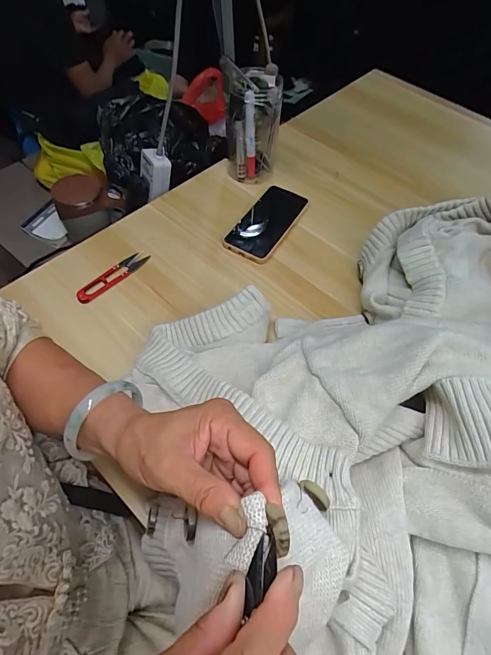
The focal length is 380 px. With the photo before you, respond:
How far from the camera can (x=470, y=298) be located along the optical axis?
1.445 ft

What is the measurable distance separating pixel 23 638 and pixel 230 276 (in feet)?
1.436

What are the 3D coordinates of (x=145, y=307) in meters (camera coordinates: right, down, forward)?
(-0.138, -0.027, 0.525)

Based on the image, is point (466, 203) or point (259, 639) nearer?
point (259, 639)

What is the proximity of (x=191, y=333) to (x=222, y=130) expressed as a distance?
54.8 cm

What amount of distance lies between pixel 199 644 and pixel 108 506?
0.325 m

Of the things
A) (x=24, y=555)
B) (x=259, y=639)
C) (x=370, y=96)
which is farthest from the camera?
(x=370, y=96)

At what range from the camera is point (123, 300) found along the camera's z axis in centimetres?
52.6

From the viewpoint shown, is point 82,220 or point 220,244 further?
point 82,220

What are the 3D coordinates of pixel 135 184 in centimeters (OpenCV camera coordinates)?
(-20.6, -26.7, 71.0)

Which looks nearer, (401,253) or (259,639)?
(259,639)

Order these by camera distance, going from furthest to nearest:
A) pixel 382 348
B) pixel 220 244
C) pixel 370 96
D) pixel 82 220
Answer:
1. pixel 370 96
2. pixel 82 220
3. pixel 220 244
4. pixel 382 348

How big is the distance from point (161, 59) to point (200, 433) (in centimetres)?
281.0

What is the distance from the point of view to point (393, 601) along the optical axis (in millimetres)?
282

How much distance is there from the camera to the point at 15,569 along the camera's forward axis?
0.264 m

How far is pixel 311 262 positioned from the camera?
60.6 centimetres

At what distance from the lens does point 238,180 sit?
2.233 ft

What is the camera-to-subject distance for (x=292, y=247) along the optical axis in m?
0.611

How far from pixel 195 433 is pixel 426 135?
84.3 centimetres

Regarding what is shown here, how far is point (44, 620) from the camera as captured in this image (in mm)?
275

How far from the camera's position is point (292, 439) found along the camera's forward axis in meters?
0.320

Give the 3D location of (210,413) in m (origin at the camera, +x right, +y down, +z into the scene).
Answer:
(-0.023, 0.057, 0.252)

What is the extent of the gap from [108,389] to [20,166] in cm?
90.4
